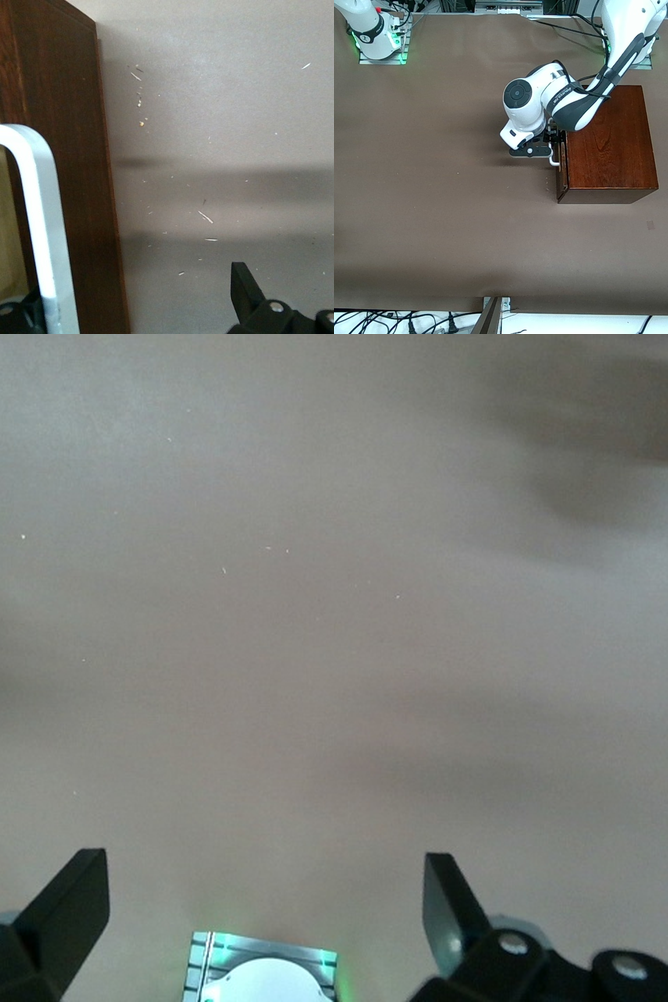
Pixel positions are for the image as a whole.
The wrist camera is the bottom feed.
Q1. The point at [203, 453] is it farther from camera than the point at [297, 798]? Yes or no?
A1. no

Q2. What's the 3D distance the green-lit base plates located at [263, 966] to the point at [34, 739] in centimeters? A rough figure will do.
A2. about 41 cm

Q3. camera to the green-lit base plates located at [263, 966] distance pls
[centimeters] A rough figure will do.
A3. about 69 cm

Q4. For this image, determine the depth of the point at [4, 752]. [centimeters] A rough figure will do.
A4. about 63 cm

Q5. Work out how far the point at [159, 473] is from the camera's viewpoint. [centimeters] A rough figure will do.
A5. about 56 cm

